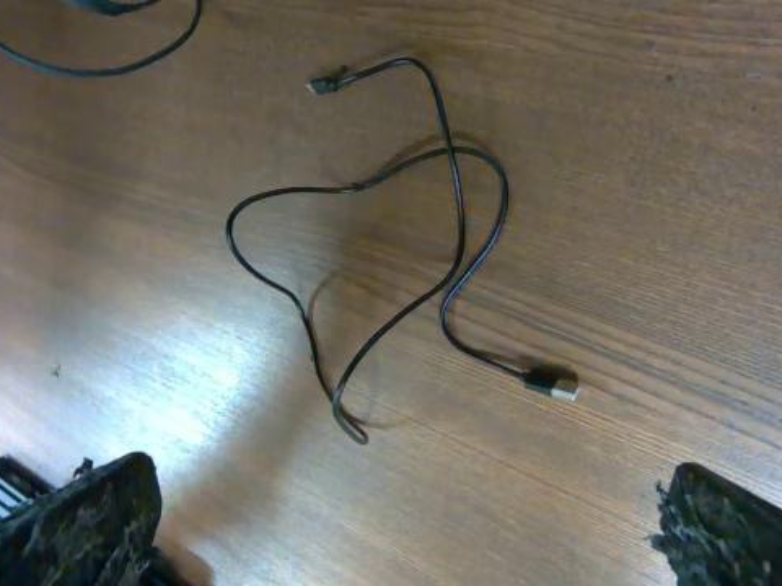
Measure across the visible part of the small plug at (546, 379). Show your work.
True span ≈ 2.9 cm
Endpoints: (528, 373), (578, 389)
Span in the image = √((578 - 528)² + (389 - 373)²) = 52 px
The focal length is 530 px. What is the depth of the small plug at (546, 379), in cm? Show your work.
Depth = focal length · true span / span in the image = 530 · 2.9 / 52 = 29.6 cm
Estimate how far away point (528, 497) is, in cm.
32.2
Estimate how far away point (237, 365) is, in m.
0.411
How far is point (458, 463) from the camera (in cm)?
33.9
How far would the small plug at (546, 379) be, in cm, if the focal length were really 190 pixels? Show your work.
Depth = focal length · true span / span in the image = 190 · 2.9 / 52 = 10.6 cm
